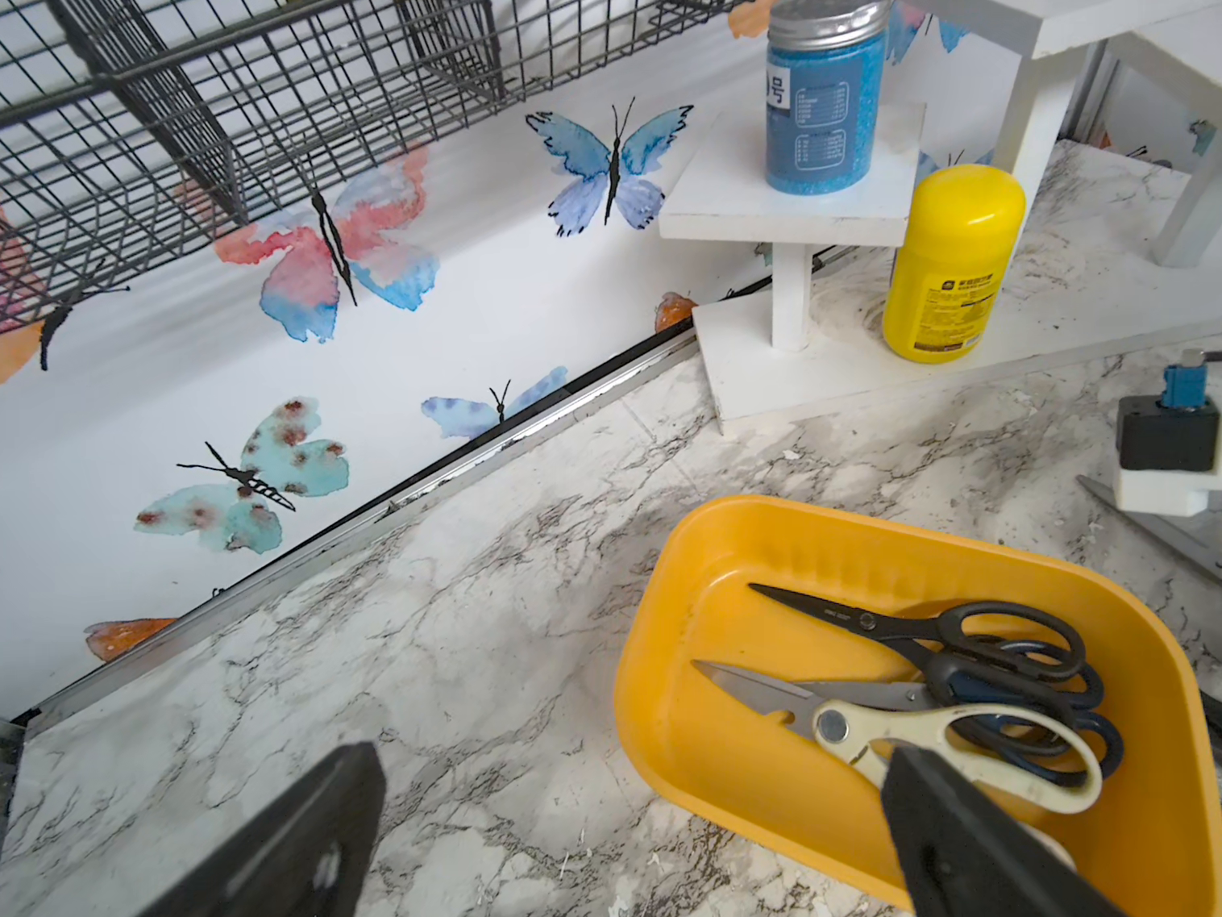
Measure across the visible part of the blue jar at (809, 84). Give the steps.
Physical size ≈ 6.3 cm
Edge pixels: (766, 79), (878, 93)
Size in the image = √((878 − 766)² + (93 − 79)²) = 113 px
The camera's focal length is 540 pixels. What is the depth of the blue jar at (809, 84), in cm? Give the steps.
Distance from the camera = focal length × physical size ÷ size in the image = 540 × 6.3 ÷ 113 = 30.1 cm
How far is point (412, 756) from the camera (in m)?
0.34
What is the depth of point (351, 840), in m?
0.09
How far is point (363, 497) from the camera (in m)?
0.48
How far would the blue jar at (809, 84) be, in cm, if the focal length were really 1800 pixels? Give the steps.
Distance from the camera = focal length × physical size ÷ size in the image = 1800 × 6.3 ÷ 113 = 100.4 cm
